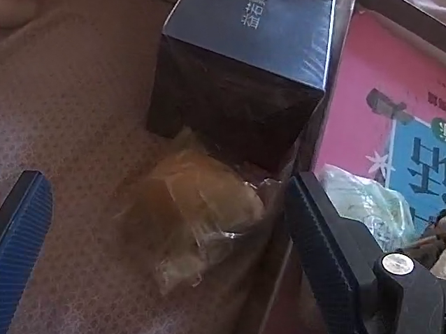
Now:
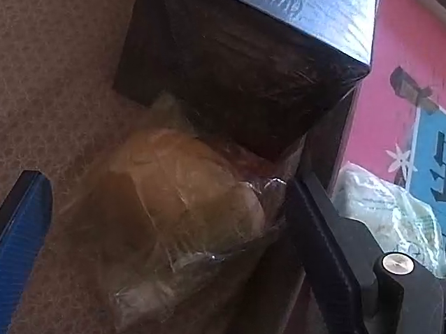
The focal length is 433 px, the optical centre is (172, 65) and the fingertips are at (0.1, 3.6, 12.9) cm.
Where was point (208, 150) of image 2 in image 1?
[218, 162]
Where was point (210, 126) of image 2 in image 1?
[218, 148]
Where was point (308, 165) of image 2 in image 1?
[300, 172]
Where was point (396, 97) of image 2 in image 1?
[372, 113]
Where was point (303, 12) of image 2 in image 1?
[276, 59]
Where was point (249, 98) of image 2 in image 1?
[245, 124]
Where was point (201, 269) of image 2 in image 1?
[220, 244]
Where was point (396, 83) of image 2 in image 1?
[372, 102]
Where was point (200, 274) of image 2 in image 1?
[220, 248]
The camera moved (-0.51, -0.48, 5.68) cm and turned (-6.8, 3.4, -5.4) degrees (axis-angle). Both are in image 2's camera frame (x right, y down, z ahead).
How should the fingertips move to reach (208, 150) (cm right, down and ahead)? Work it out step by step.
In image 1: (218, 162)
Lens distortion: small
Without the rotation = (218, 162) rotated by (6.8, -3.4, 5.4) degrees = (185, 112)
Parallax in y = 112 − 150 = -38 px
Pixels from centre = 112 − 65 = 47 px
Depth = (focal length × move down − pixels from centre × move ahead) ÷ parallax = (433 × (-0.48) − 47 × 5.68) ÷ (-38) = (-207.84 − 266.96) ÷ (-38) = -474.8 ÷ (-38) = 12.5 cm
Right of the camera = (x − centre x) × depth ÷ focal length = (208 − 172) × 12.5 ÷ 433 = 1.0 cm
Down from the camera = (y − centre y) × depth ÷ focal length = (150 − 65) × 12.5 ÷ 433 = 2.5 cm
Offset = (right, down, depth) − fingertips = (1.0, 2.5, 12.5) − (0.1, 3.6, 12.9) = (0.9, -1.1, -0.4) cm
Would closing now pinch that exact spot? maybe
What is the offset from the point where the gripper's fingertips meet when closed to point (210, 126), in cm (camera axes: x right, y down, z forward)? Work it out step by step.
In image 1: (218, 148)
Lens distortion: too large to triangulate
Depth ≈ 16.3 cm
Right of the camera = (x − centre x) × depth ÷ focal length = (210 − 172) × 16.3 ÷ 433 = 1.4 cm
Down from the camera = (y − centre y) × depth ÷ focal length = (126 − 65) × 16.3 ÷ 433 = 2.3 cm
Offset = (right, down, depth) − fingertips = (1.4, 2.3, 16.3) − (0.1, 3.6, 12.9) = (1.3, -1.3, 3.4) cm
Would closing now pinch that exact spot? no
